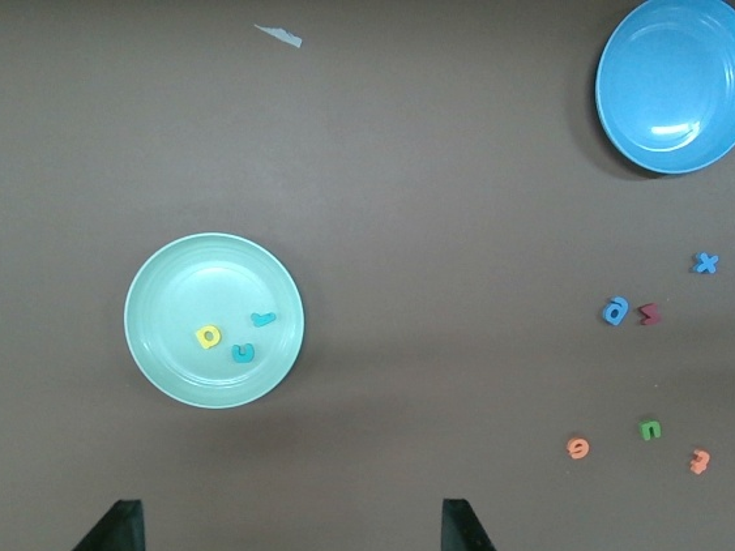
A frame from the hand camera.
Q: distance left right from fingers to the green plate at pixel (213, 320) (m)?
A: Left: 0.121 m
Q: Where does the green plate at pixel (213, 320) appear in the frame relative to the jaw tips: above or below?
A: Above
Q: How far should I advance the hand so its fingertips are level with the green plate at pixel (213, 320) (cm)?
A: About 42.3 cm
